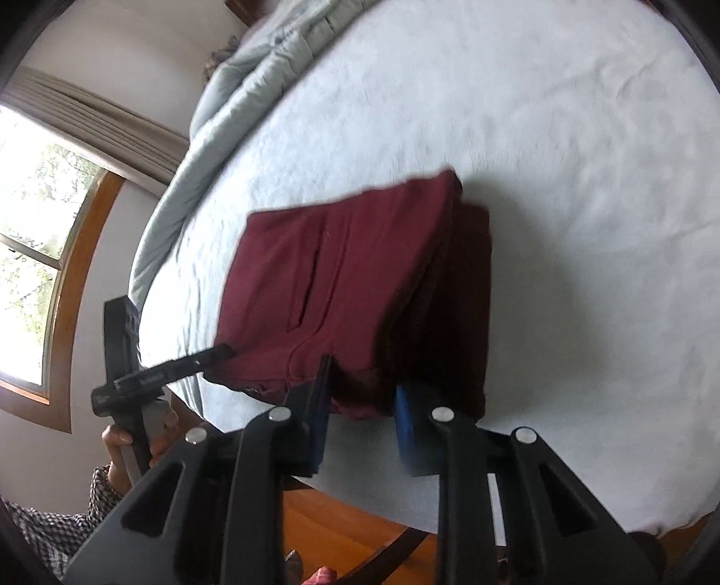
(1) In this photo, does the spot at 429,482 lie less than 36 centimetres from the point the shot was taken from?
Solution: yes
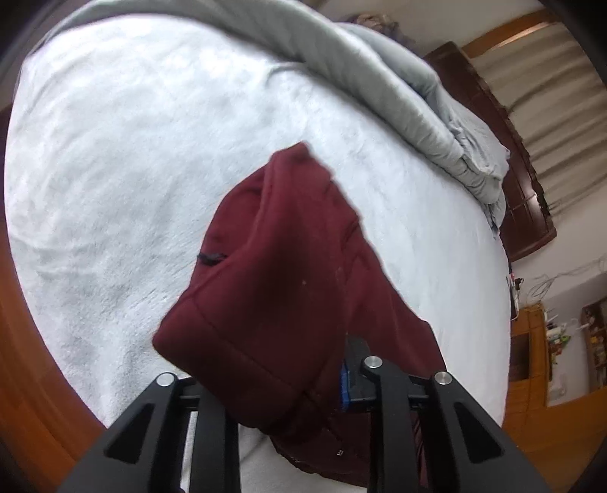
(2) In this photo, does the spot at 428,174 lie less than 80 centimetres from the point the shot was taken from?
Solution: yes
